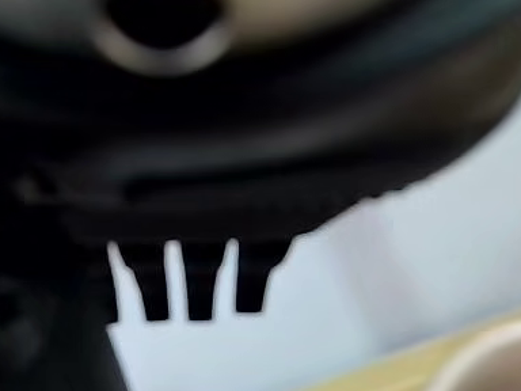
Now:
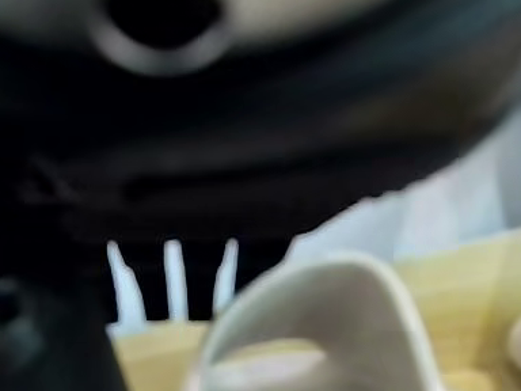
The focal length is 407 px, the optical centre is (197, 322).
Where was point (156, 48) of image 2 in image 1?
on the gripper
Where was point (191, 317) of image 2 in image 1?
on the gripper
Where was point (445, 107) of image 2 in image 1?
on the gripper
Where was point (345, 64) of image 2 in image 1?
on the gripper
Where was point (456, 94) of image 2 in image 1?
on the gripper
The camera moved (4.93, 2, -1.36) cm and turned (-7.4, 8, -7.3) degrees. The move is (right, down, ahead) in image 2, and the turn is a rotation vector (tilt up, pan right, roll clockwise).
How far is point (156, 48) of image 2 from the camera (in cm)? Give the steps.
In image 1: it moves with the camera, so can't triangulate
Depth ≈ 4.1 cm
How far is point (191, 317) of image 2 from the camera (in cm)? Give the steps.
In image 1: it moves with the camera, so can't triangulate
Depth ≈ 13.2 cm
